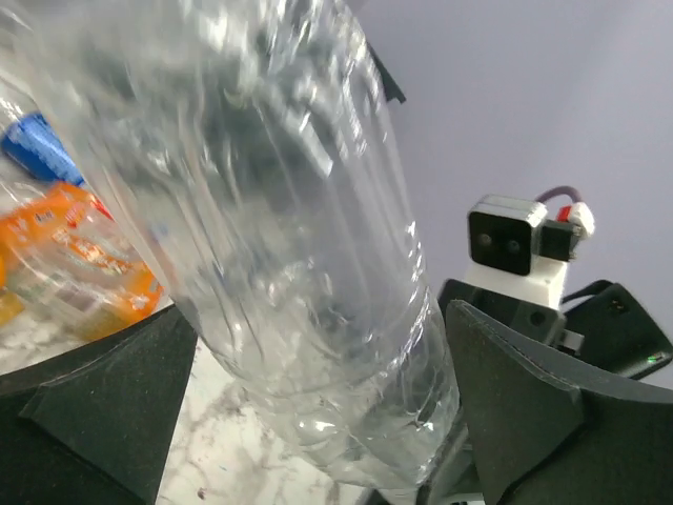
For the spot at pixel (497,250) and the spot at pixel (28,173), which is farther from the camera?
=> the spot at pixel (28,173)
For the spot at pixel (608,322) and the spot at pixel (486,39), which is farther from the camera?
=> the spot at pixel (486,39)
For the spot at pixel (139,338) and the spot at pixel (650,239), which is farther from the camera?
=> the spot at pixel (650,239)
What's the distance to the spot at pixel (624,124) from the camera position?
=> 0.643 m
